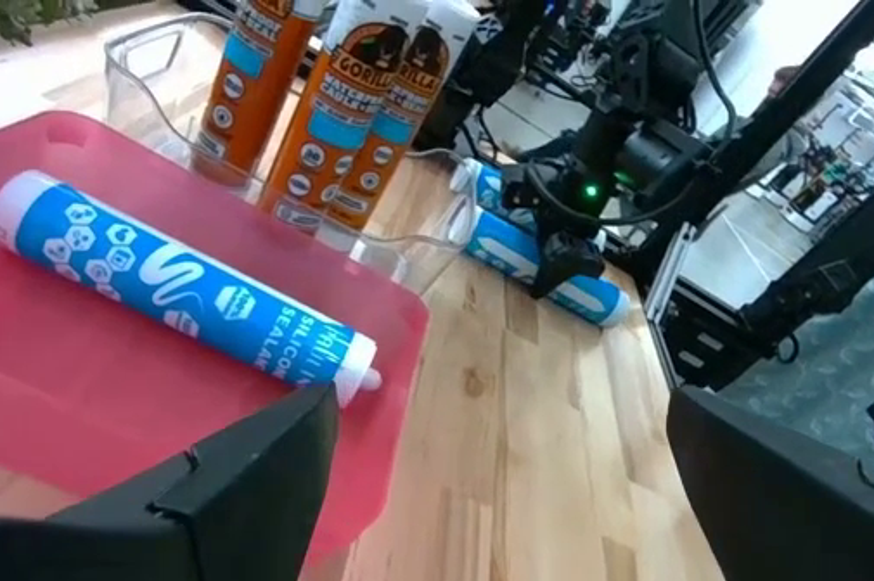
Prompt: If paper is unrolled rightward across the image from beyond both, which of the orange Gorilla sealant tube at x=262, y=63 or the blue canister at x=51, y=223 vanishes under it second?
Response: The orange Gorilla sealant tube.

Prompt: If the orange Gorilla sealant tube and the blue canister swapped places, would the orange Gorilla sealant tube end up farther right in the picture?
Response: No.

Prompt: Which way, left or right, is the wrong direction to pan the camera to centre the pink tray at x=4, y=334?
Response: Right.

Prompt: Sweeping upward from the bottom border of the picture, would the orange Gorilla sealant tube be reached before the blue canister?
Response: No.

